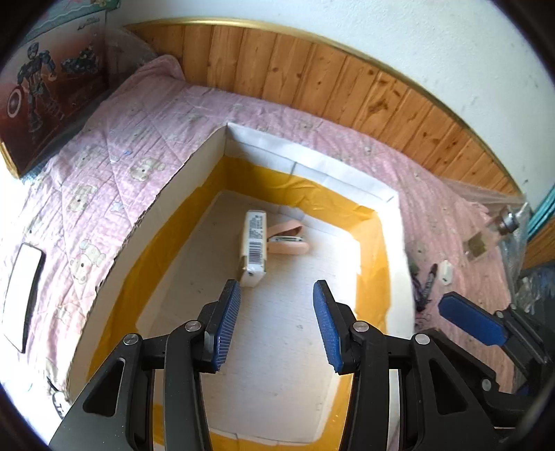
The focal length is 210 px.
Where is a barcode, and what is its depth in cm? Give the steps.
Position in the image: (254, 248)
Endpoints: (255, 241), (255, 264)
Apparent size = 264 − 241 = 23 px
Real size ≈ 2.3 cm
Depth = focal length × real size ÷ apparent size = 210 × 2.3 ÷ 23 = 21.0 cm
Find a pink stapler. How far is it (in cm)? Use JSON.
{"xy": [288, 239], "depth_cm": 27.1}
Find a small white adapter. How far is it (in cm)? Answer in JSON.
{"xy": [445, 272], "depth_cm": 31.7}
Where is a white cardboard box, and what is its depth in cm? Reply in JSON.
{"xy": [392, 250], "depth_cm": 20.3}
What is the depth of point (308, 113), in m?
0.53
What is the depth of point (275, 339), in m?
0.22
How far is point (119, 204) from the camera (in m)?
0.26
